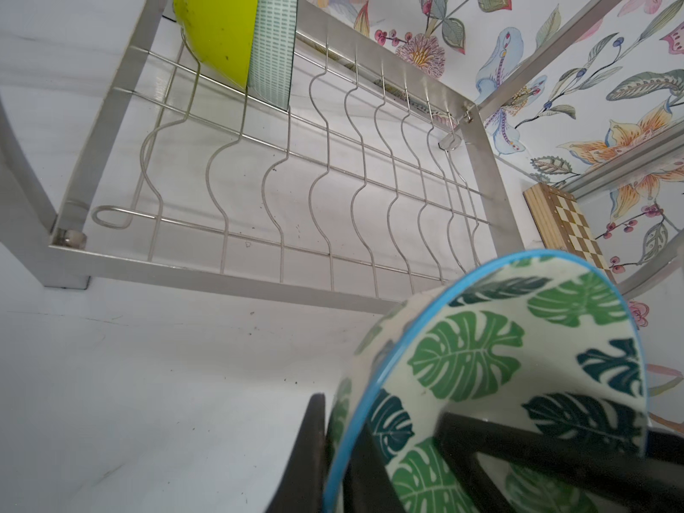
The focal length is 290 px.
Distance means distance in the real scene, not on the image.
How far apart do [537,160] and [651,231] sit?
225 millimetres

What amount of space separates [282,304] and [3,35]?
270 millimetres

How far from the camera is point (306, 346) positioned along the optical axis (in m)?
0.226

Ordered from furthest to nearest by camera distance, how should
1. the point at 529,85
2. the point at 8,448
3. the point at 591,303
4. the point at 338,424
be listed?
the point at 529,85 > the point at 8,448 > the point at 591,303 > the point at 338,424

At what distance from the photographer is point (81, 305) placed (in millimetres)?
167

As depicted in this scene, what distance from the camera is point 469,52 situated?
17.10 inches

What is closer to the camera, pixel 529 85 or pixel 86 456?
pixel 86 456

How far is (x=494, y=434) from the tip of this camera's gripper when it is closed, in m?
0.065

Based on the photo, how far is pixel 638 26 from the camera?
40.3 cm

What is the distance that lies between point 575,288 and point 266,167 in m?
0.236

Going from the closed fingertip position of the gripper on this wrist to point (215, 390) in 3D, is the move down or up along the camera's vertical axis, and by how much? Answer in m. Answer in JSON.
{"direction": "down", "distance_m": 0.032}

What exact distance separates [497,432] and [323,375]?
0.447ft

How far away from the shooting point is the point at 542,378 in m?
0.124

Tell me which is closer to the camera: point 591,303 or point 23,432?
point 591,303

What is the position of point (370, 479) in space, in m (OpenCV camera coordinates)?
(0.006, 0.045, 0.063)

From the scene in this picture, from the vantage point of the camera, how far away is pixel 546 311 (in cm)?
11.0

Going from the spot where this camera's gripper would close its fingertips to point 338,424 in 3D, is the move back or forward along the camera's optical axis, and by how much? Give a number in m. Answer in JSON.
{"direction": "back", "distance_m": 0.025}

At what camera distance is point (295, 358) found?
218mm

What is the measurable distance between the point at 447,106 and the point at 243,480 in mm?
424

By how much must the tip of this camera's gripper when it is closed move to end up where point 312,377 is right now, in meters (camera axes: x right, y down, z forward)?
(-0.019, 0.037, 0.125)

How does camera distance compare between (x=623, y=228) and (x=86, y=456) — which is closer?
(x=86, y=456)

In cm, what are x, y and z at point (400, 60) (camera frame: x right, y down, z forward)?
(6.8, -21.5, 33.4)

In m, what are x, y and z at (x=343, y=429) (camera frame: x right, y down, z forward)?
(0.000, 0.037, 0.067)

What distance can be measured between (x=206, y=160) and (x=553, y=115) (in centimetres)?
59.4

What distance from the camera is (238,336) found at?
0.669 feet

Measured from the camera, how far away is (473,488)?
11.1 centimetres

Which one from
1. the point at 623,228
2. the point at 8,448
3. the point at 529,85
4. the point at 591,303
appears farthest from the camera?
the point at 623,228
